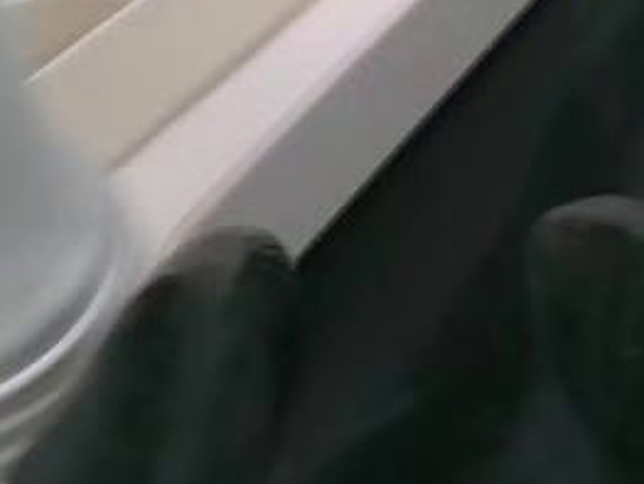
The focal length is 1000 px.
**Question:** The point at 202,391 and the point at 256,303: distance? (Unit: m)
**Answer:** 0.013 m or so.

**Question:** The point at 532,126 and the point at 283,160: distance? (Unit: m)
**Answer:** 0.057 m or so.

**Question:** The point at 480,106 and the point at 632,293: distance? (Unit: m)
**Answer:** 0.114 m or so.

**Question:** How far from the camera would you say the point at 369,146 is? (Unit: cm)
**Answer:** Approximately 16.9 cm.

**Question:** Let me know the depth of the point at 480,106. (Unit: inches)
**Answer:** About 7.4 in.

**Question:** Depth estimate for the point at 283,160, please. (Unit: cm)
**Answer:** I'd estimate 14.9 cm.

